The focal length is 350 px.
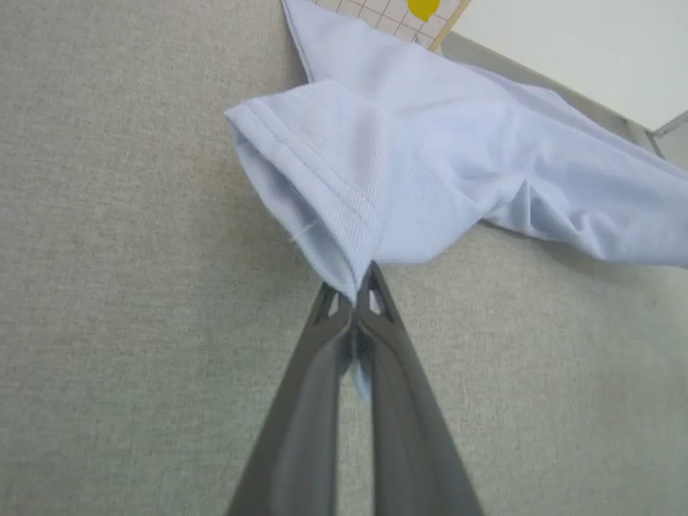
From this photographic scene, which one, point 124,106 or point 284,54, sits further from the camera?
point 284,54

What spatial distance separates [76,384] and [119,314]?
3.2 cm

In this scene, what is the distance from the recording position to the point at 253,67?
0.779 ft

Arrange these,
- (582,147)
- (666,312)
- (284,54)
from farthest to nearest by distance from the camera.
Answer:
(666,312)
(582,147)
(284,54)

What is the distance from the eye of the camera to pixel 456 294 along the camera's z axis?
237 millimetres

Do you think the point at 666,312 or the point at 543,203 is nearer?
the point at 543,203

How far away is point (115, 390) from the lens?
0.479 ft

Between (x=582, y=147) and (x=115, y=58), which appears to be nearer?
(x=115, y=58)

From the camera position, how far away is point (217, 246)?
18.1 centimetres

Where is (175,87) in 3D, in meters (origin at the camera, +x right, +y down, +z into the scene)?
(-0.102, -0.103, 0.205)

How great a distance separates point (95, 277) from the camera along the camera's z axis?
0.155 meters

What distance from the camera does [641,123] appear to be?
1.377 m

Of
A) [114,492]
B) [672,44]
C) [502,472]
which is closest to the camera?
[114,492]

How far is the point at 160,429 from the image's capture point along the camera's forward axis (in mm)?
149

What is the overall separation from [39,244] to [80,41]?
0.129m

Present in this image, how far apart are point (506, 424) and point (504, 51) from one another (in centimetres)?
121.4

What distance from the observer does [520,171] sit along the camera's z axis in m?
0.264

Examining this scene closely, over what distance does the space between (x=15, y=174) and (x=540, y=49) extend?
1.350 meters

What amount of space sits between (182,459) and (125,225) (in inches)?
4.33

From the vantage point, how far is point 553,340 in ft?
0.860

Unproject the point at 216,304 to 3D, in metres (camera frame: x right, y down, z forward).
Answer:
(-0.063, 0.022, 0.172)

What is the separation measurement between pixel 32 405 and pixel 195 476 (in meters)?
0.070

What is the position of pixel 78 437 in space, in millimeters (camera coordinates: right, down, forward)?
(-106, 72, 137)
